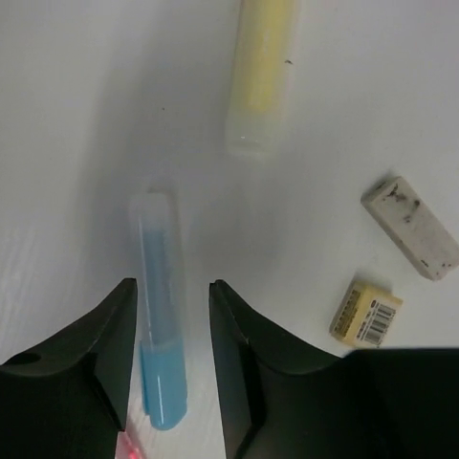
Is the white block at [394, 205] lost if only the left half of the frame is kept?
yes
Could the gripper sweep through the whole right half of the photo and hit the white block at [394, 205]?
yes
